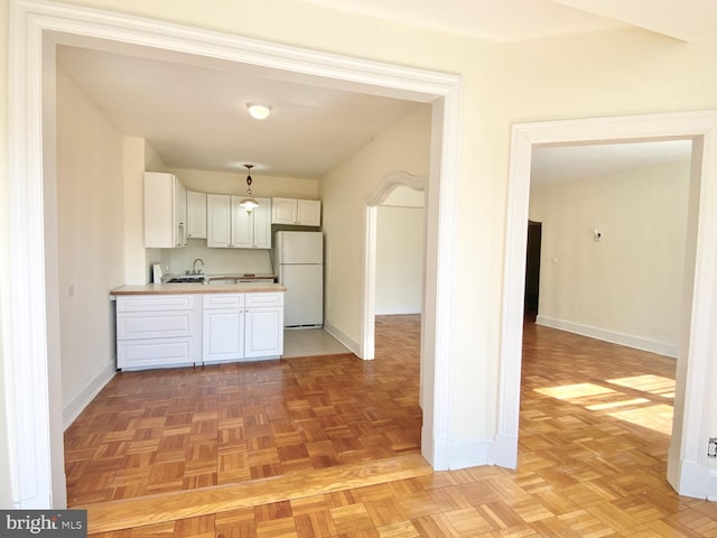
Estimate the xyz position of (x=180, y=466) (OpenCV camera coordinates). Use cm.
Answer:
(-108, 120, 222)

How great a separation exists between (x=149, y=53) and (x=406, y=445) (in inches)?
106

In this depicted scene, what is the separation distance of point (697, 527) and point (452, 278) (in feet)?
5.54

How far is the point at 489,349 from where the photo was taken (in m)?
2.26

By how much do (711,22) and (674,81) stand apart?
27 cm

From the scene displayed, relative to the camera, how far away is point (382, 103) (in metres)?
3.10

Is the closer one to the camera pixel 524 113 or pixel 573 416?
pixel 524 113

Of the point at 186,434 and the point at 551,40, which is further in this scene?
the point at 186,434

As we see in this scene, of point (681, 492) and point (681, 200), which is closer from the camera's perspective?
point (681, 492)

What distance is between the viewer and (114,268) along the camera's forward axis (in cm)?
389

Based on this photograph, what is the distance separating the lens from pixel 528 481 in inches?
85.1

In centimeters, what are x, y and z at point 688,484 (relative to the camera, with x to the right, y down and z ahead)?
(184, 120, 204)

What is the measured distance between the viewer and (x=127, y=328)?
151 inches

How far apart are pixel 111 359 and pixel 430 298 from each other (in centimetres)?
346

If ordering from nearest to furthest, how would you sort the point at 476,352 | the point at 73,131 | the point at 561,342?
1. the point at 476,352
2. the point at 73,131
3. the point at 561,342

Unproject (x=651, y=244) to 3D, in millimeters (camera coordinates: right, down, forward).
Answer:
(4180, -344, 5211)

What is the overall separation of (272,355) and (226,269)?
2.59 m

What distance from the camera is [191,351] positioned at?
161 inches

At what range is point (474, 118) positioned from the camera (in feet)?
7.09

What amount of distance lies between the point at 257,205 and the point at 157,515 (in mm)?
4559

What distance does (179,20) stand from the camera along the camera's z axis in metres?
1.66

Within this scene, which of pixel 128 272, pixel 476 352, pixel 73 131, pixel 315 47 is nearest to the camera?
pixel 315 47

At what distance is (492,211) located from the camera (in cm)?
221
